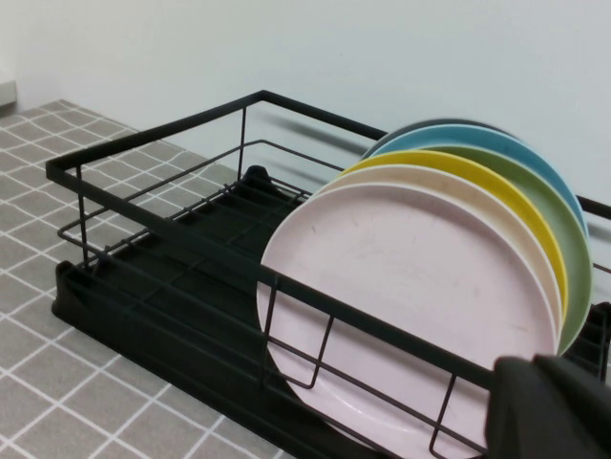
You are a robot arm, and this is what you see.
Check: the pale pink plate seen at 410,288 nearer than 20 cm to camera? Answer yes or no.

no

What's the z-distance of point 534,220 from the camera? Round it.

34 cm

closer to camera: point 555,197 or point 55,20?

point 555,197

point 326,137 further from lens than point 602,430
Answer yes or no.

yes

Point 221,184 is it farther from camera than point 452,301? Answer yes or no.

yes

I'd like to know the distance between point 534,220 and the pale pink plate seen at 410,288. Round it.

8 cm

